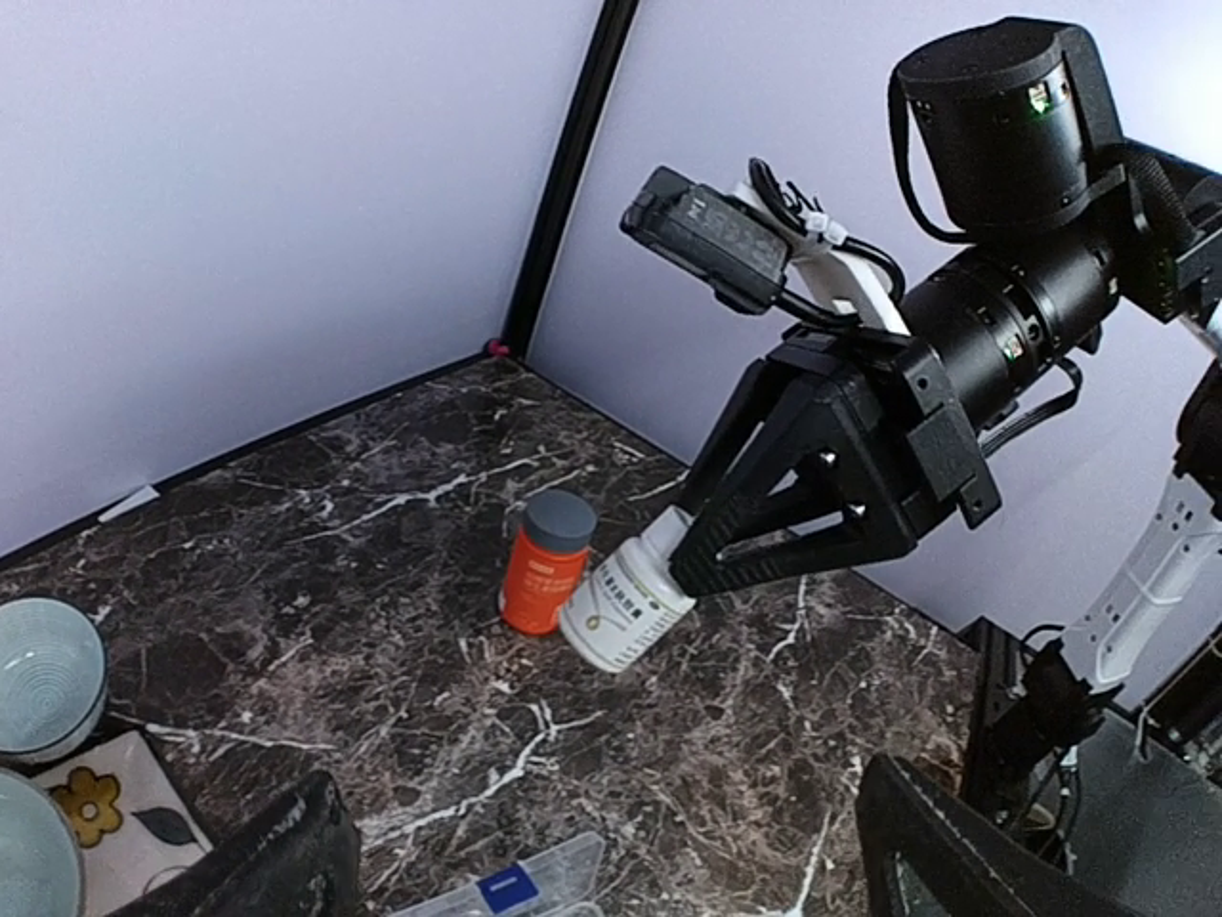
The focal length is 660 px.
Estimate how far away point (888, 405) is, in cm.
18.4
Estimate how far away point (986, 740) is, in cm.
51.8
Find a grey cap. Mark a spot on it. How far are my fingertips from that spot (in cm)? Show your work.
Where the fingertips would meet: at (611, 808), depth ≈ 9.2 cm
Grey cap: at (558, 520), depth ≈ 45.3 cm
Forward = object depth - fingertip depth = 45.3 - 9.2 = 36.1 cm
Right of the fingertips ≈ -2.8 cm
Down from the fingertips ≈ -1.3 cm
Total distance = sqrt(forward^2 + right^2 + down^2) = sqrt(36.1^2 + (-2.8)^2 + (-1.3)^2) = 36.2 cm
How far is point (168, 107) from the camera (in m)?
0.346
